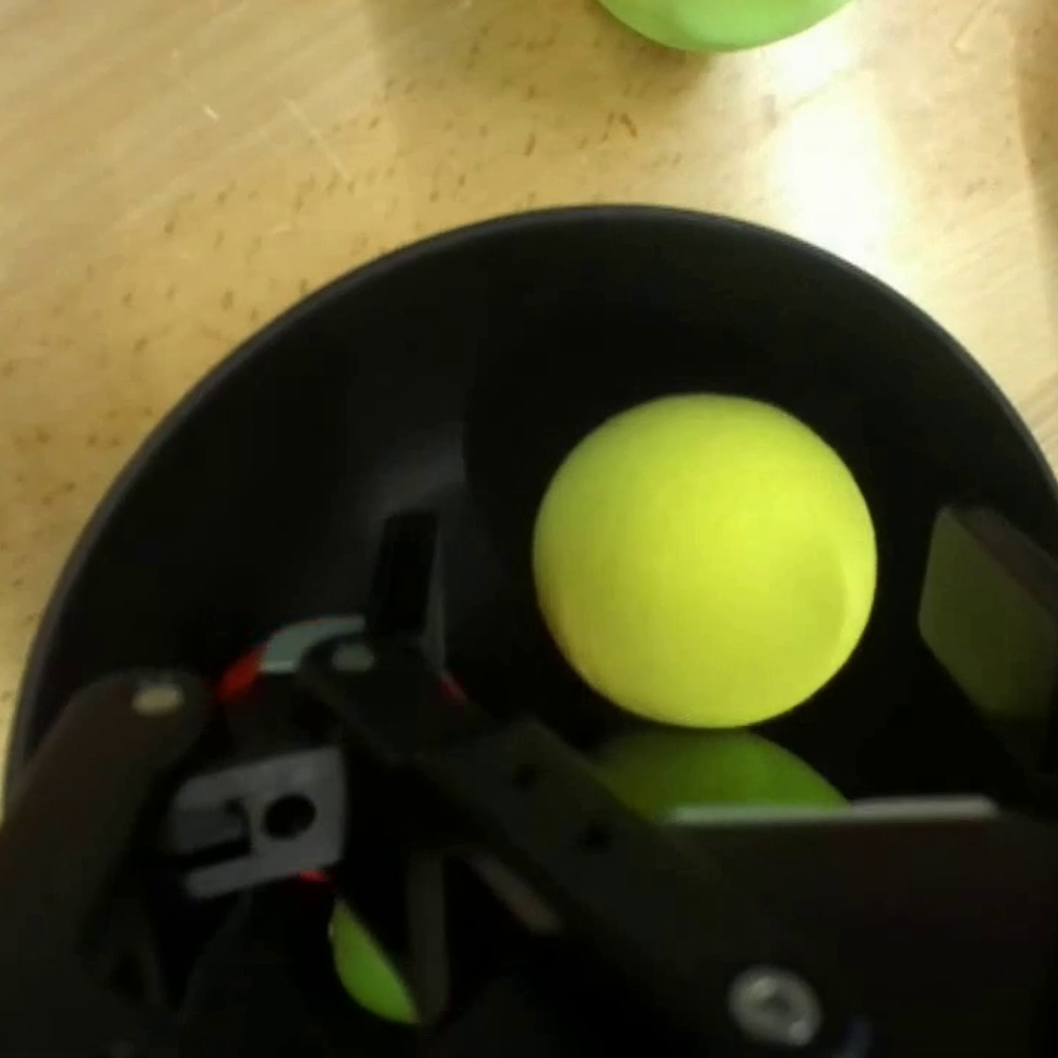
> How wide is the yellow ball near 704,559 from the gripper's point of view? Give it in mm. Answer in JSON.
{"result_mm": 58}
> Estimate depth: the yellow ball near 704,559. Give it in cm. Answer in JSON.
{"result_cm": 17}
